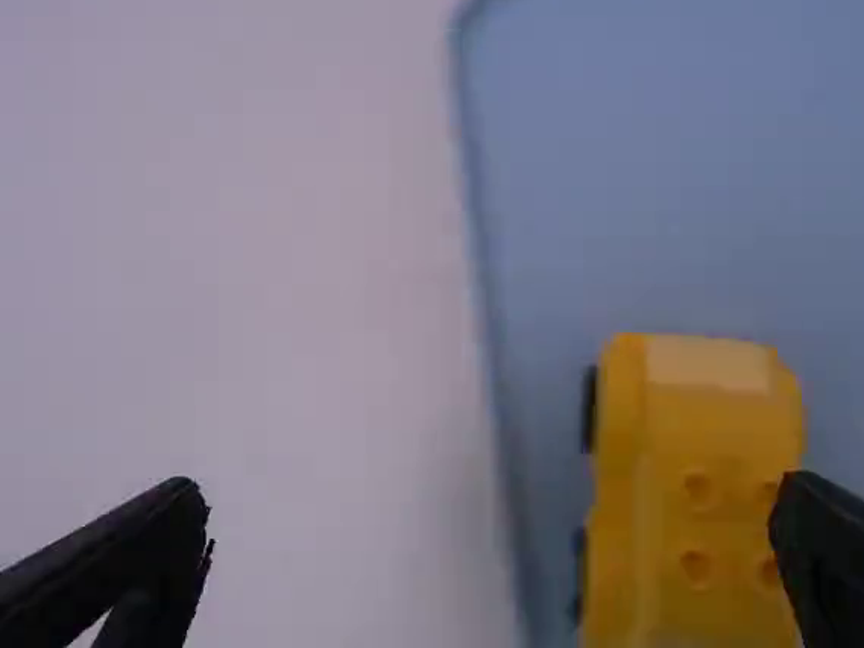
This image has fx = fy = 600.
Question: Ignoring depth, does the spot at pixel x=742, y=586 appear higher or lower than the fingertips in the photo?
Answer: lower

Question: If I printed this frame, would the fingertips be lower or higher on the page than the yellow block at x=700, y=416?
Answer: lower

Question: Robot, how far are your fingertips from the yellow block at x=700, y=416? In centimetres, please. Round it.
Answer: 7

